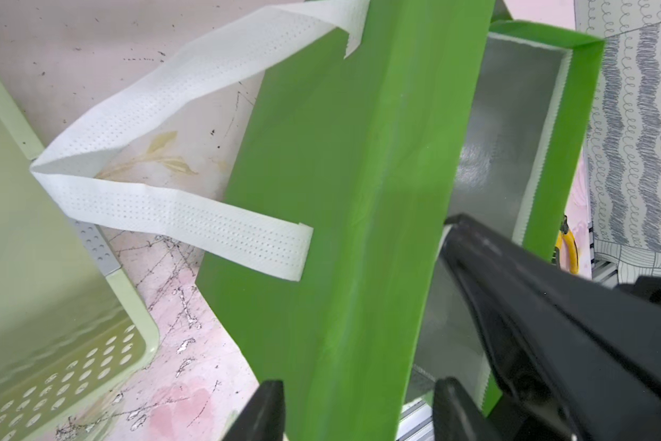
[INFO] the white strap handle at column 261, row 242 sideways distance from gripper: Left 1.6 in
[INFO] the white strap handle at column 261, row 242 forward offset from the fingertips along the approach axis: 2.5 in
[INFO] the pale green basket at column 2, row 317 offset from the gripper tips along pointing direction: 5.7 in
